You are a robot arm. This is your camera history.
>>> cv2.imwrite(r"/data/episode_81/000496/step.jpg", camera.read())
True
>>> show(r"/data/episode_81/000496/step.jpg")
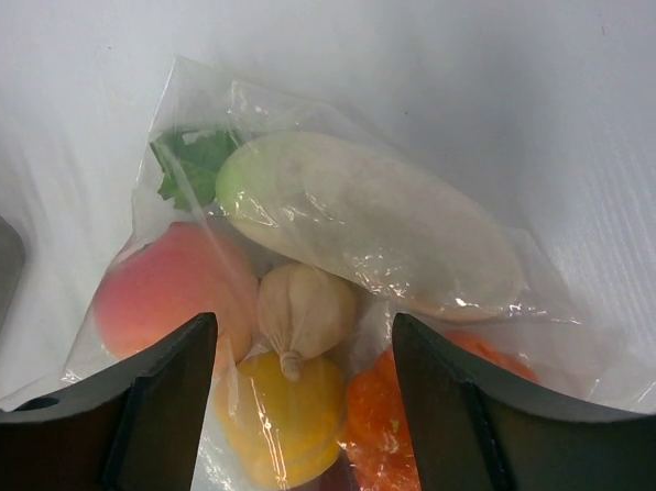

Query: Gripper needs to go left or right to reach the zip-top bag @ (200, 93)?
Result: left
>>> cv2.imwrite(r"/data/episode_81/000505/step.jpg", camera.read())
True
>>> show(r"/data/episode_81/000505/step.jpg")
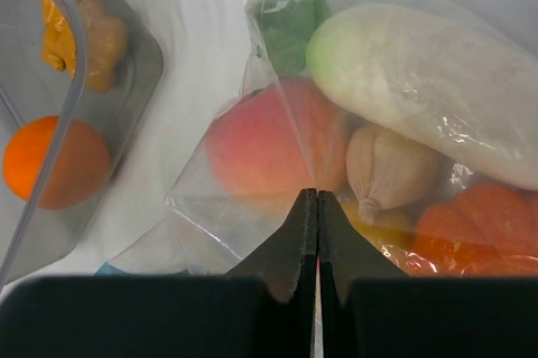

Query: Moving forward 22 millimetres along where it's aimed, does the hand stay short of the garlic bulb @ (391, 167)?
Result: Yes.
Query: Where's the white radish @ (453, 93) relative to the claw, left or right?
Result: right
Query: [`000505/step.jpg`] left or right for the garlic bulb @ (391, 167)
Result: right
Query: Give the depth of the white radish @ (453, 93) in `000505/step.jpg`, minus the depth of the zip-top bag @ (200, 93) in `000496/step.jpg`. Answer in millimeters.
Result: -47
